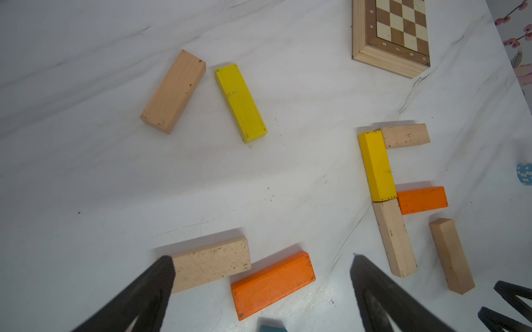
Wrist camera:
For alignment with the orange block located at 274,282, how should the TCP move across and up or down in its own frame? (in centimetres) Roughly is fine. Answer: Shift 1 centimetre right and 10 centimetres down.
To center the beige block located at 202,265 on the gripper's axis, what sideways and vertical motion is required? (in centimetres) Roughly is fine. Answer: You'd move 6 centimetres left and 8 centimetres down.
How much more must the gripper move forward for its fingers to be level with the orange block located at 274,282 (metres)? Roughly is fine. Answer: 0.06 metres.
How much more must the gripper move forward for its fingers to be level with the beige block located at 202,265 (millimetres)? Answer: 56 millimetres.
